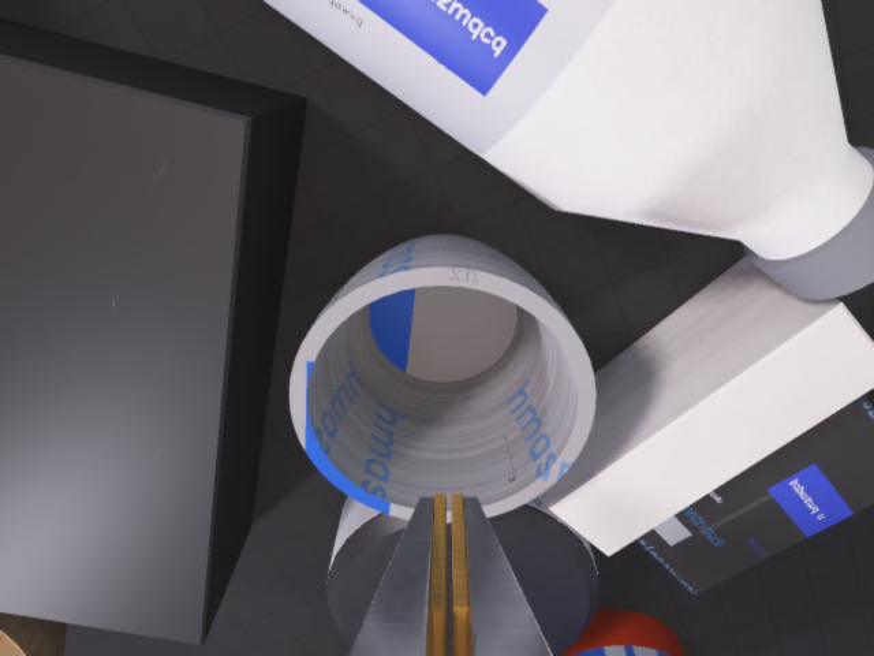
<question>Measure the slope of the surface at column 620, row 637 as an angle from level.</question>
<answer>approximately 90 deg</answer>
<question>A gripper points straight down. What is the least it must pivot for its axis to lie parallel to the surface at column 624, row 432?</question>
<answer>approximately 0 deg</answer>
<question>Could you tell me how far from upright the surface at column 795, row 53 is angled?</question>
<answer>approximately 55 deg</answer>
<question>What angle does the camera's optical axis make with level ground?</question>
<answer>approximately 63 deg</answer>
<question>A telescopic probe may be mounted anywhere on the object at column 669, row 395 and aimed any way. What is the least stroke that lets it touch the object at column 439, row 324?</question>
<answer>approximately 1.6 cm</answer>
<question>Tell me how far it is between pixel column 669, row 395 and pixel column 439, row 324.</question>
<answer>approximately 6.4 cm</answer>
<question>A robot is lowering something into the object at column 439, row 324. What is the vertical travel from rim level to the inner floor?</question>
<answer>approximately 4.5 cm</answer>
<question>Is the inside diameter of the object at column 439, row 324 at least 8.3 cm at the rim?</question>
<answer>no</answer>
